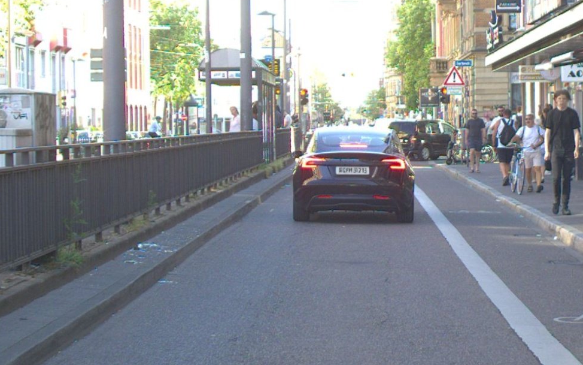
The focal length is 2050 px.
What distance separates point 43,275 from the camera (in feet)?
51.4

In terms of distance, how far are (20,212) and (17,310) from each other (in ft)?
2.68

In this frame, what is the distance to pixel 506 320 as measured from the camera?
1712 centimetres

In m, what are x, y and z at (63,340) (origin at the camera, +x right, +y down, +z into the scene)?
(-1.50, 1.03, 13.56)

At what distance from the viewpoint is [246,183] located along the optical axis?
38.5 m

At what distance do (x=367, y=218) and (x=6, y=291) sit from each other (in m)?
16.3

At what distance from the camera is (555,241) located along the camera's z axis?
29545 millimetres

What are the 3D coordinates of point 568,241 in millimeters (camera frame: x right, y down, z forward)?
(3967, 838, 29221)

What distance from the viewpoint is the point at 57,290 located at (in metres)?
16.0

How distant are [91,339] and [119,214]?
6.53m

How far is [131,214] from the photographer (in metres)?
21.0

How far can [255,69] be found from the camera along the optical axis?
52370 mm

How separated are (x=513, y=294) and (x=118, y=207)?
12.9 ft

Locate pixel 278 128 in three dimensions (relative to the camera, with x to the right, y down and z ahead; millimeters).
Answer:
(-348, -1366, 52341)

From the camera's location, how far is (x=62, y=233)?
1658cm

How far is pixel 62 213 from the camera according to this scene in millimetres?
16547
